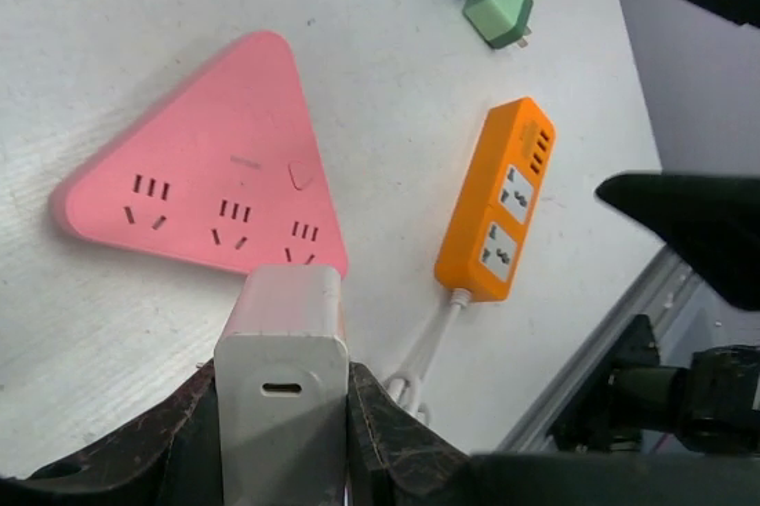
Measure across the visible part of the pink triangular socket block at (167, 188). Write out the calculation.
True span ≈ 13.0 cm
Endpoints: (57, 218), (318, 148)
Span in the image = √((318 - 57)² + (218 - 148)²) = 270 px
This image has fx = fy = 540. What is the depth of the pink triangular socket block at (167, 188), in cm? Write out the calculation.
Distance = focal length · true span / span in the image = 540 · 13.0 / 270 = 26.0 cm
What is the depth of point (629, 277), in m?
0.566
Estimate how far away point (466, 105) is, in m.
0.414
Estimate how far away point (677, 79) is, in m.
0.592
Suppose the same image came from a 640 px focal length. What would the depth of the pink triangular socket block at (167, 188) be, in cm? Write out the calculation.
Distance = focal length · true span / span in the image = 640 · 13.0 / 270 = 30.8 cm
